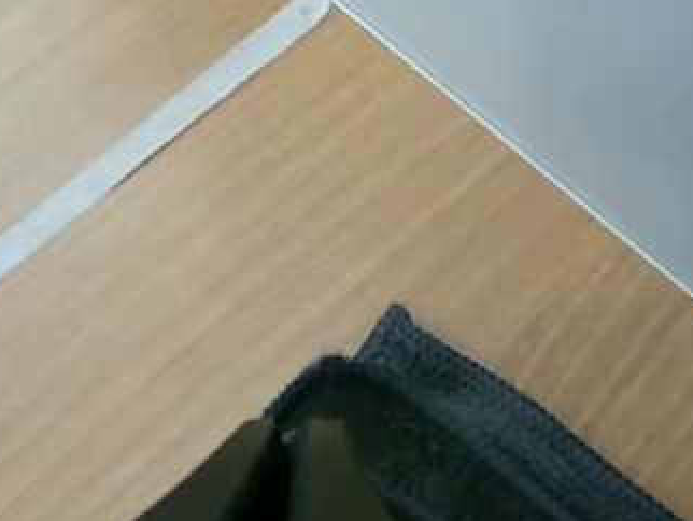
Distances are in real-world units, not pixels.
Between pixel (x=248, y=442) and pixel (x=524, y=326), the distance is 0.09 meters.
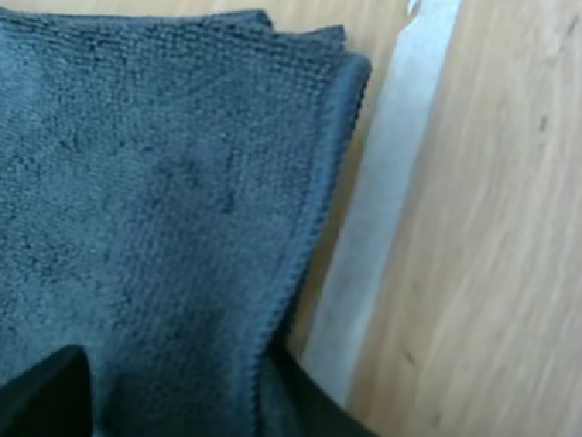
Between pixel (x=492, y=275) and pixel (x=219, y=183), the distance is 0.06 meters.
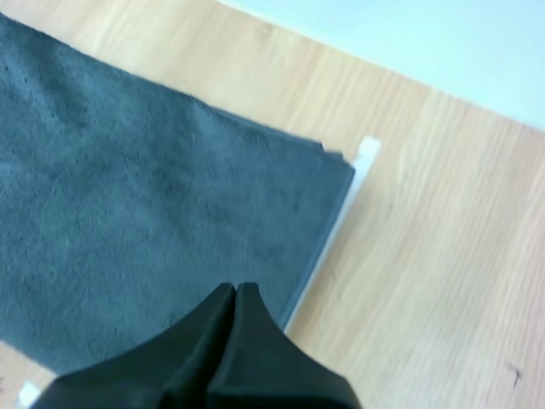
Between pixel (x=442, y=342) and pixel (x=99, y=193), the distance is 0.24 meters.
